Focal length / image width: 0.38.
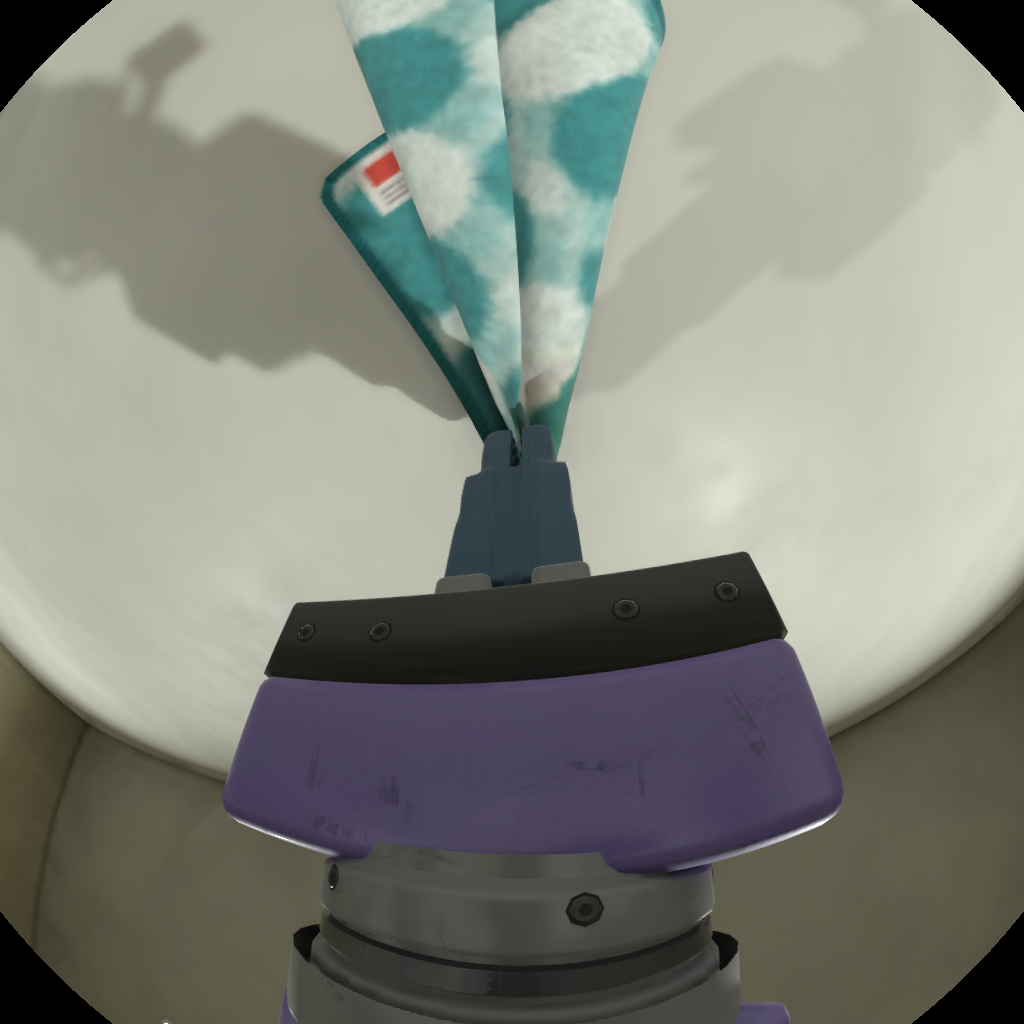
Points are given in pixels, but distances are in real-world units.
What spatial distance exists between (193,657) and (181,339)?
0.358 meters

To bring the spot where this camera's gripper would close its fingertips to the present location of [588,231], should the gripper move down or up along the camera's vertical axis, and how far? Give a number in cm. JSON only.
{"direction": "up", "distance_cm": 6.9}

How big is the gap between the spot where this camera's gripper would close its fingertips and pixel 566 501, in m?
0.054

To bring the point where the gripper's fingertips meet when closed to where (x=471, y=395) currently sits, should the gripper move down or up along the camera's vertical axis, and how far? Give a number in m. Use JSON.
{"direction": "up", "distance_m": 0.026}

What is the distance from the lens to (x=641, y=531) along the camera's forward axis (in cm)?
21.4

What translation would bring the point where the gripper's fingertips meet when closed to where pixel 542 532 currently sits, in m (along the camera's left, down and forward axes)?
(-0.003, 0.026, -0.059)

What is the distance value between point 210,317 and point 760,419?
0.279 metres

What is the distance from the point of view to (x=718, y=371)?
0.518ft

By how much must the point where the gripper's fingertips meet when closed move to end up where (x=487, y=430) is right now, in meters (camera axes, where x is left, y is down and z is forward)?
(0.015, -0.013, 0.008)

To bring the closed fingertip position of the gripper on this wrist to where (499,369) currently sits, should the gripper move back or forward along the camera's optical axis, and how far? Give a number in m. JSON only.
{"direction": "back", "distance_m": 0.020}

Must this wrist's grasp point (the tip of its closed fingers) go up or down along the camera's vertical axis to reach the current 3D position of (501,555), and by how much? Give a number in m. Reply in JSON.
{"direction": "down", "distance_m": 0.031}

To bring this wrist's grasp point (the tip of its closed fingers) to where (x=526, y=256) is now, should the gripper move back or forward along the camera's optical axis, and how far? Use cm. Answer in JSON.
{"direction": "back", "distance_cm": 4.1}

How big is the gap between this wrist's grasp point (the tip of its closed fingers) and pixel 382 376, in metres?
0.072

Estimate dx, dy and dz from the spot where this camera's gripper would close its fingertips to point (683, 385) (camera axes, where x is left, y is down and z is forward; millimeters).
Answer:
(-75, -38, 11)

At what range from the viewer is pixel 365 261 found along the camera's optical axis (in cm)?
12.2

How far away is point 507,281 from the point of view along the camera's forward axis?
0.346ft

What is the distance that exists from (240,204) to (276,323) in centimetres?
6.2

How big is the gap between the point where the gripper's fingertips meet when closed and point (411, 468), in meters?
0.063

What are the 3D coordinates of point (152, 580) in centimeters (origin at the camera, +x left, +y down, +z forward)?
(31.6, 6.0, 23.7)

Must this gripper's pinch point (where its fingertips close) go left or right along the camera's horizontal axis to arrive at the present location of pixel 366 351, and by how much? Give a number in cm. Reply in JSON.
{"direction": "left", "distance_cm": 6.7}
